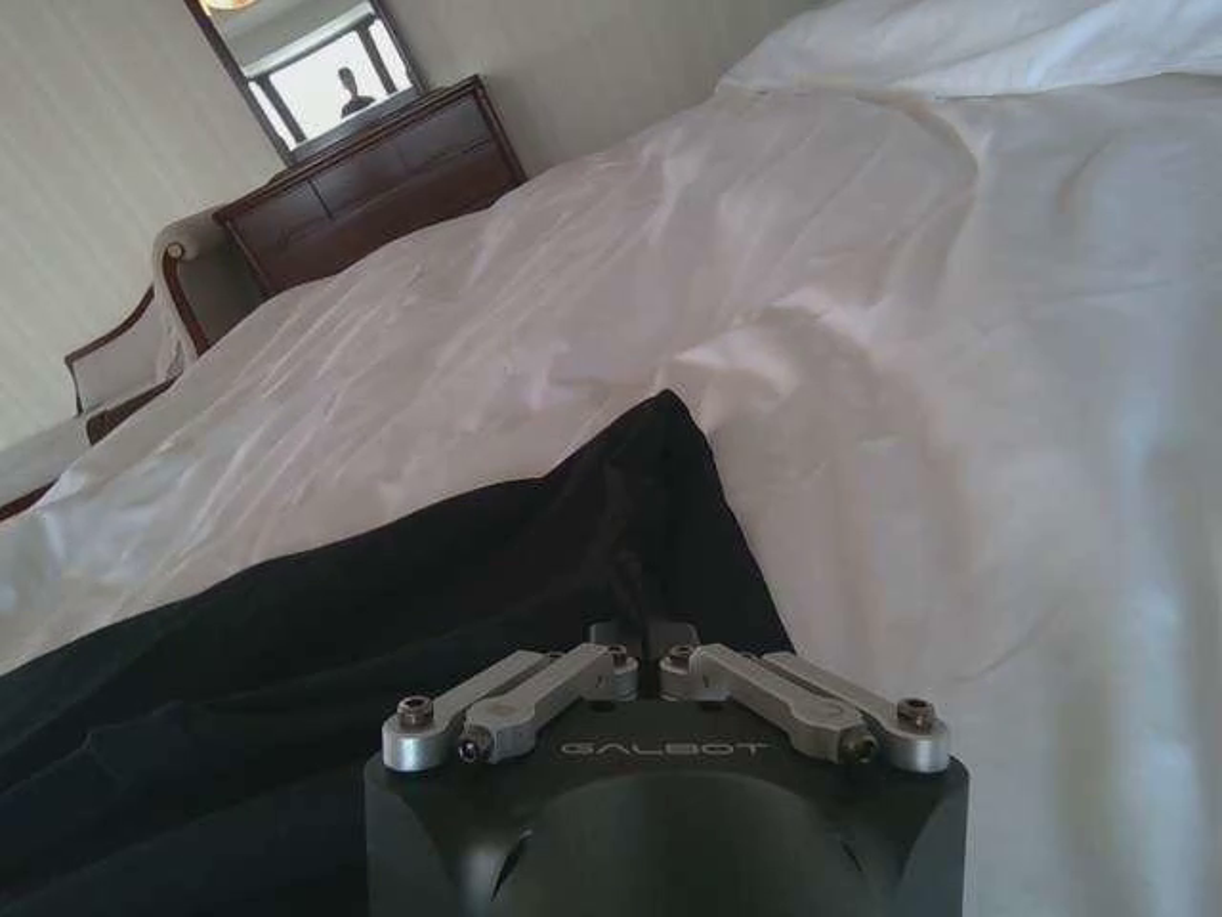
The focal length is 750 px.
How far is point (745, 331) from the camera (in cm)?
47.7
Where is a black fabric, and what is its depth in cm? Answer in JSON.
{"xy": [184, 749], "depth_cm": 28.7}
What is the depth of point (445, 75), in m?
3.15
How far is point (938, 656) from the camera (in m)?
0.24
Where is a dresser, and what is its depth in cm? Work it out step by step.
Location: (434, 161)
Opposite edges: (245, 256), (501, 128)
Size in pixels = √((501 − 245)² + (256 − 128)²) = 286 px
True size ≈ 112.4 cm
Depth = focal length × true size ÷ size in pixels = 750 × 112.4 ÷ 286 = 294.8 cm
